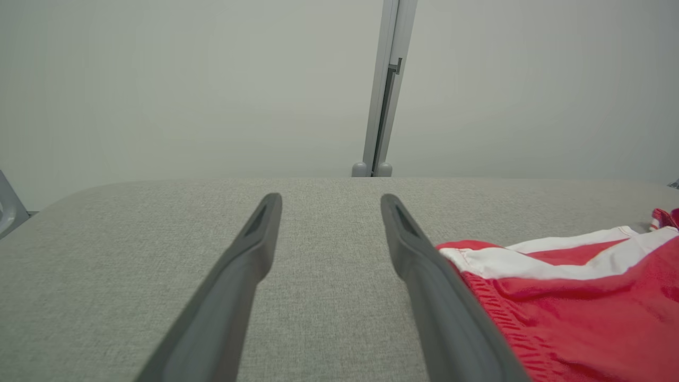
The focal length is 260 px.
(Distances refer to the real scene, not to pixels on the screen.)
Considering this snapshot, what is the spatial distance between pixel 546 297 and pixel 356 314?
0.496 ft

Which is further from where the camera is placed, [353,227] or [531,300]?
[353,227]

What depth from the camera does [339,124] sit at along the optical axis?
671mm

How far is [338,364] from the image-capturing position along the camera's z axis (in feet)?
0.536

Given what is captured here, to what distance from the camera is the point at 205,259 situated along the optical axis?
234mm

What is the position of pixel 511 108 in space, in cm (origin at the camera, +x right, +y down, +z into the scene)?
(44.8, -18.4, 67.1)

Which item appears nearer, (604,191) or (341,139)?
(604,191)

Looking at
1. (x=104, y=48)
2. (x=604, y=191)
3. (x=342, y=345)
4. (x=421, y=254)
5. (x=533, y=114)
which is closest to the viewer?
(x=421, y=254)

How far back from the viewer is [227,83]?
1.969 ft

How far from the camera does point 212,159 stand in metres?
0.697

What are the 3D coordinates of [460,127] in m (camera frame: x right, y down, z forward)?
(0.323, -0.138, 0.694)

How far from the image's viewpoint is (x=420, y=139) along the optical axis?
707mm

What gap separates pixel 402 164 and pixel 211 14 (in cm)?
57.8

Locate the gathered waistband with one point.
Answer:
(494, 313)

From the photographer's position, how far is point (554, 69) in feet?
2.048

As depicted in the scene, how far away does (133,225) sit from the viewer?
277mm

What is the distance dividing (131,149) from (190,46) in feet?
1.056

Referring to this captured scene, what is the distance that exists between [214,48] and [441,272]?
2.140 feet
